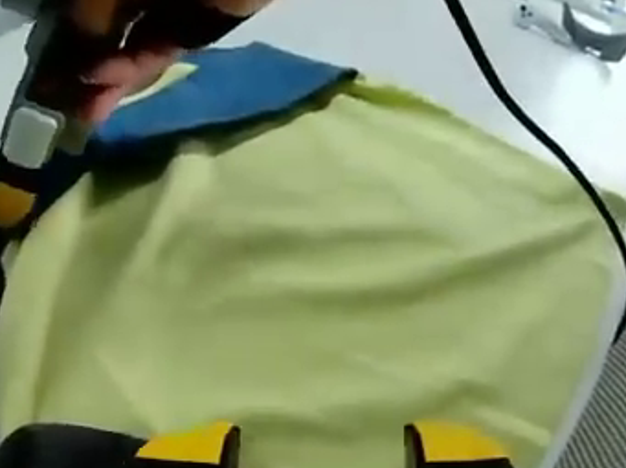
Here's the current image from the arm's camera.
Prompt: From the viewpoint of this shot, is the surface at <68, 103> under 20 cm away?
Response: yes

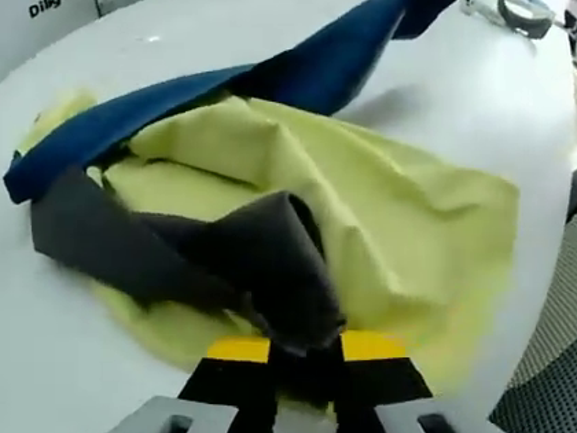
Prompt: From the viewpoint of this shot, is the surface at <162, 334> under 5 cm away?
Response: no

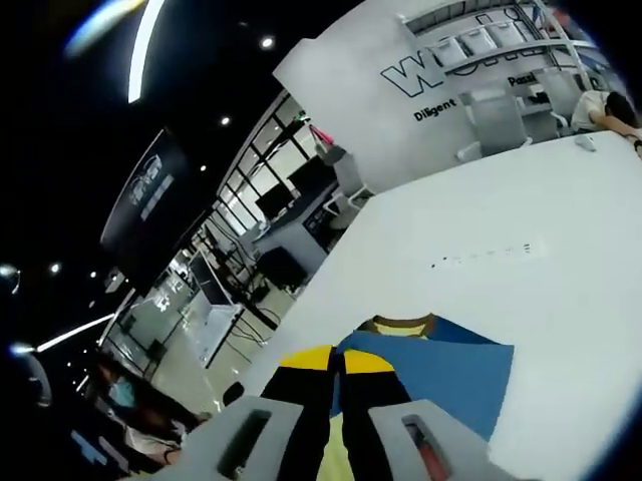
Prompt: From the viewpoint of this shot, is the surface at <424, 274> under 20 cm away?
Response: no

